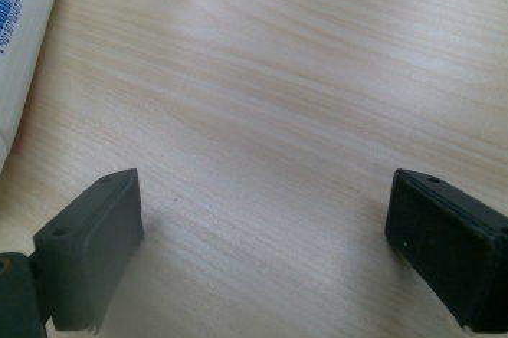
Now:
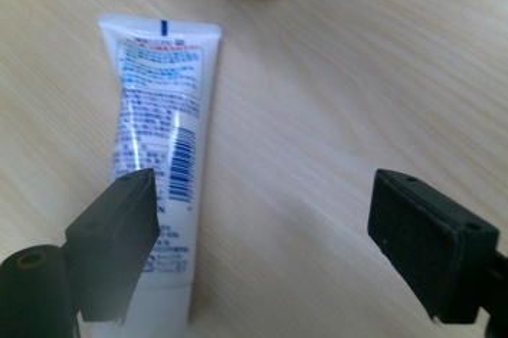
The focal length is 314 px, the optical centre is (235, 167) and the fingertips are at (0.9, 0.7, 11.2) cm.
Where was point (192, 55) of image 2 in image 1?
out of view
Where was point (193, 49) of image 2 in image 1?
out of view
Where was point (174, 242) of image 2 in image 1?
out of view
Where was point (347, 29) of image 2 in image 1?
out of view
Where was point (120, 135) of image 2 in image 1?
out of view
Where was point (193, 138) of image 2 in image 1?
[17, 2]
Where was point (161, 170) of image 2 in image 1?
out of view
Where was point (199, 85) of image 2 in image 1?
out of view
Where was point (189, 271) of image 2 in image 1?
out of view
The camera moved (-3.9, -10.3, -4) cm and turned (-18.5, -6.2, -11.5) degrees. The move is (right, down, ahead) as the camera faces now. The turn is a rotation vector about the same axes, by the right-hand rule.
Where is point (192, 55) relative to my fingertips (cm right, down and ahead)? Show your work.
Match in image 1: out of view, so can't triangulate
Depth ~ 15.7 cm
Right of the camera = (x - centre x) * depth / focal length = (192 - 235) * 15.7 / 314 = -2.1 cm
Down from the camera = (y - centre y) * depth / focal length = (55 - 167) * 15.7 / 314 = -5.6 cm
Offset = (right, down, depth) - fingertips = (-2.1, -5.6, 15.7) - (0.9, 0.7, 11.2) = (-3.0, -6.3, 4.5) cm
Between the fingers? no
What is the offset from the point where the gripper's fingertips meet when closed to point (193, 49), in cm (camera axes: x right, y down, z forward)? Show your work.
Match in image 1: out of view, so can't triangulate
Depth ~ 15.9 cm
Right of the camera = (x - centre x) * depth / focal length = (193 - 235) * 15.9 / 314 = -2.1 cm
Down from the camera = (y - centre y) * depth / focal length = (49 - 167) * 15.9 / 314 = -6.0 cm
Offset = (right, down, depth) - fingertips = (-2.1, -6.0, 15.9) - (0.9, 0.7, 11.2) = (-3.0, -6.7, 4.7) cm
Between the fingers? no
